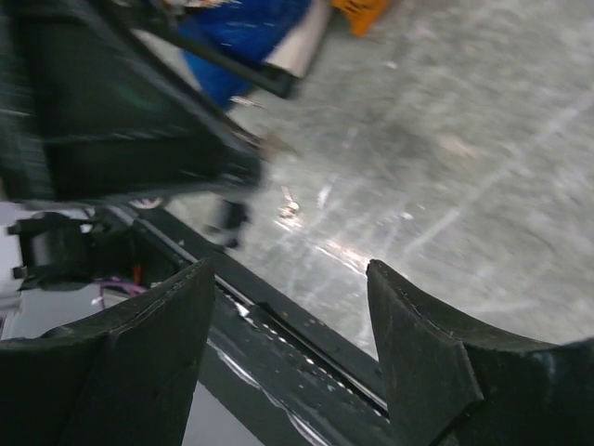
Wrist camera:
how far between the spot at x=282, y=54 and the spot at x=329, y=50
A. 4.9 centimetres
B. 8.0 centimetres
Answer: A. 4.9 centimetres
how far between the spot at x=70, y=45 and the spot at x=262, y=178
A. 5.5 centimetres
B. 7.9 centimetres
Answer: B. 7.9 centimetres
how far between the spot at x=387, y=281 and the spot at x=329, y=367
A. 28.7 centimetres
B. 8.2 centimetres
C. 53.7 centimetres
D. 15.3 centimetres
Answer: A. 28.7 centimetres
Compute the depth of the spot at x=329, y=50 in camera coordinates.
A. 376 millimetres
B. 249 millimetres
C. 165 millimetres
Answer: A. 376 millimetres
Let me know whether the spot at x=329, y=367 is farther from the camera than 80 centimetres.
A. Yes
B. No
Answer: B. No
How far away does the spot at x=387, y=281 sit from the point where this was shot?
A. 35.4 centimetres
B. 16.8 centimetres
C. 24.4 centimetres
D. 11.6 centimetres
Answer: D. 11.6 centimetres
